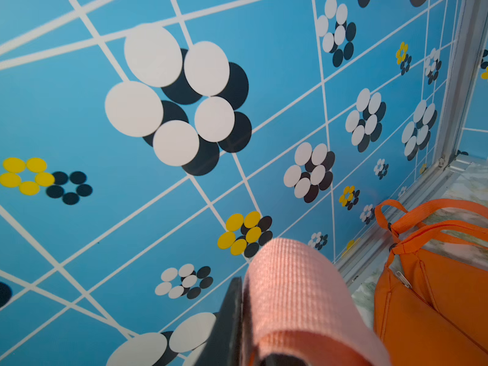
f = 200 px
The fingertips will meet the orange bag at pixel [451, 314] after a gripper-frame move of three hundred thirty-three millimetres to the right, two hundred fifty-four millimetres down and one hundred thirty-four millimetres forward.
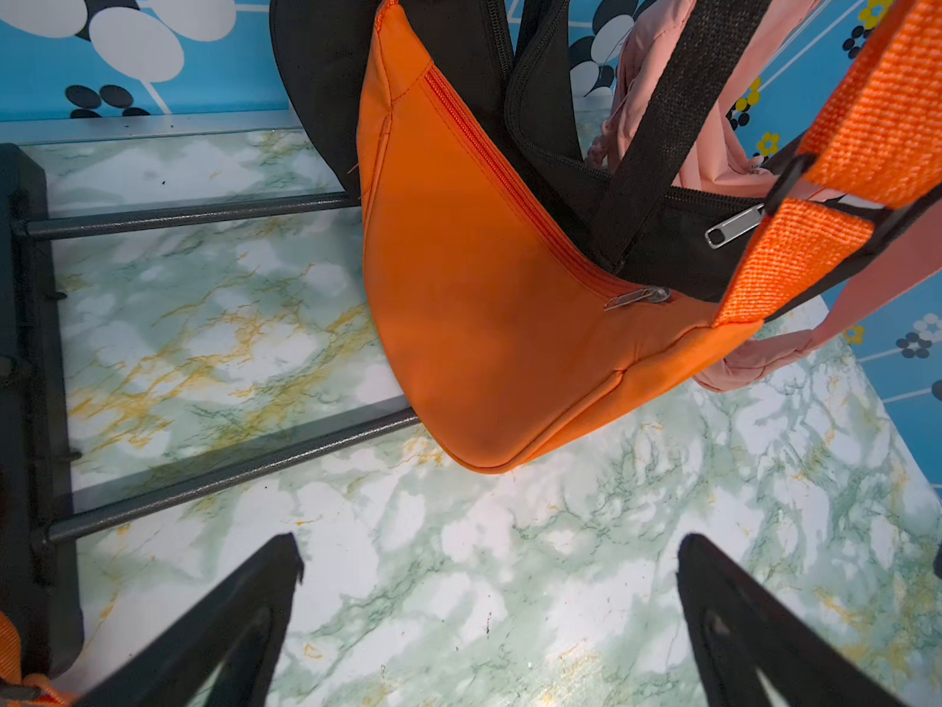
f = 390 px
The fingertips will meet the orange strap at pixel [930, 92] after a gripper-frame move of ninety-three millimetres to the right, ninety-three millimetres up and thirty-two millimetres forward.
